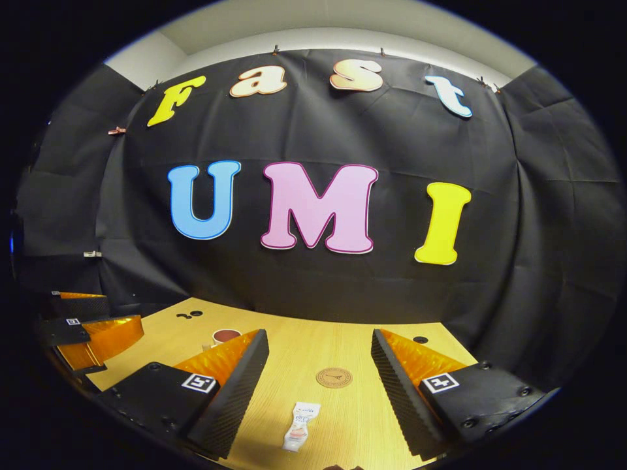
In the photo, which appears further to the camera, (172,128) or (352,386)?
(172,128)

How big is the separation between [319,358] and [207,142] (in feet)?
2.920

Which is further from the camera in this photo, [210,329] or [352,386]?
[210,329]

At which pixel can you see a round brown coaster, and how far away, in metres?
[334,377], 0.403 metres

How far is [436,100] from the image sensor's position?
1.704 ft

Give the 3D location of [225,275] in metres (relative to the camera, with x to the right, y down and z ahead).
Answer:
(-0.342, 0.177, 0.747)

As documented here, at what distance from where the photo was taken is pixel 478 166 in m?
0.534

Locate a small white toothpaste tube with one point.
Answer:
(300, 426)

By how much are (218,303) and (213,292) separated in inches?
2.57

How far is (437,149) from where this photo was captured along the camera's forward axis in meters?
0.558

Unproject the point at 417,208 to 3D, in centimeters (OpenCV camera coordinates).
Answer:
(32.8, -9.7, 60.5)

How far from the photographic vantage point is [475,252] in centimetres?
58.4

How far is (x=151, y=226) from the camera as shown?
0.707m

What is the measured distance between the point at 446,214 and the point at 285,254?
1.826 ft

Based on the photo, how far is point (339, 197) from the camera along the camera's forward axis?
63.0cm

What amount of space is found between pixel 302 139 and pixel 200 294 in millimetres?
823

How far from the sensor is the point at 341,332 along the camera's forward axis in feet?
2.143

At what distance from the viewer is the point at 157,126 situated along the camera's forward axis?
0.600m

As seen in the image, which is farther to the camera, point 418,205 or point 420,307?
point 420,307
